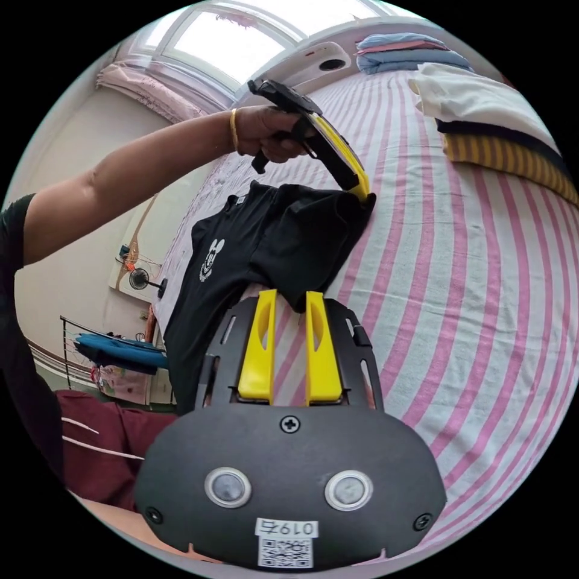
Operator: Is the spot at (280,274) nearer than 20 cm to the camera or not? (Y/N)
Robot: N
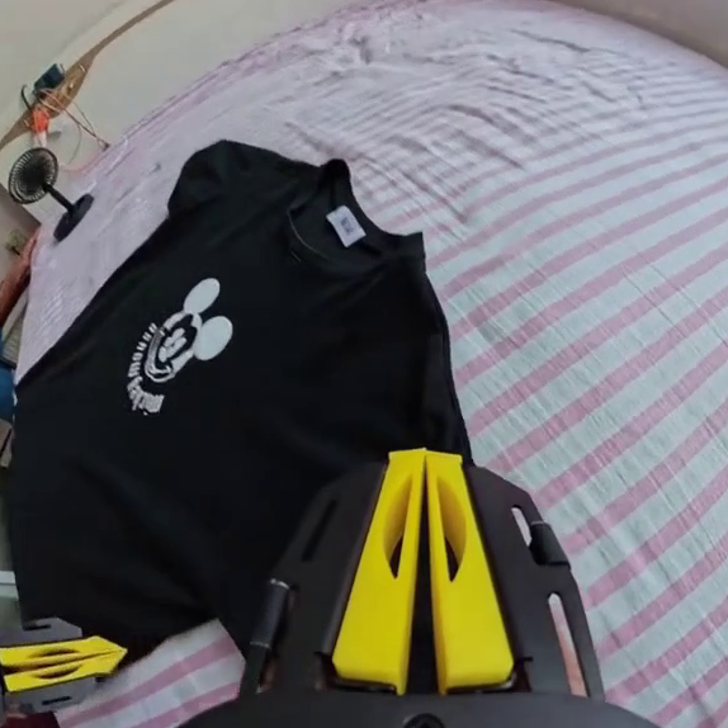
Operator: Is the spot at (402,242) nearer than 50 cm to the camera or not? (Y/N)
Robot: Y
